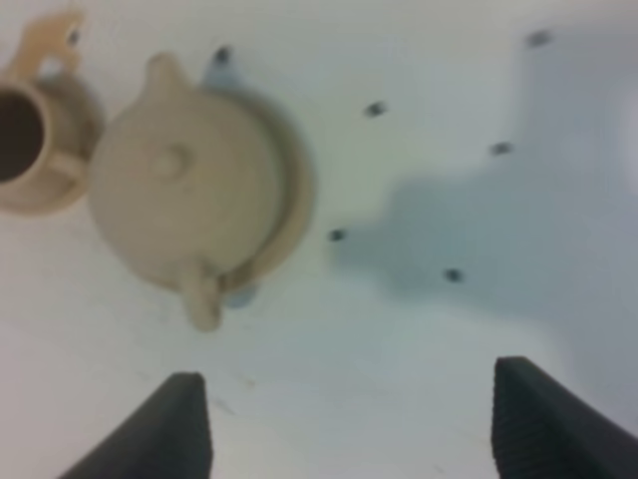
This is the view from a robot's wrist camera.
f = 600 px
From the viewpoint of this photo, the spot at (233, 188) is 25.3 centimetres away.
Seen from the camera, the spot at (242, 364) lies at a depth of 31.1 centimetres.
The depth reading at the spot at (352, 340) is 31.1 centimetres.
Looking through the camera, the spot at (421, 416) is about 30.6 centimetres away.
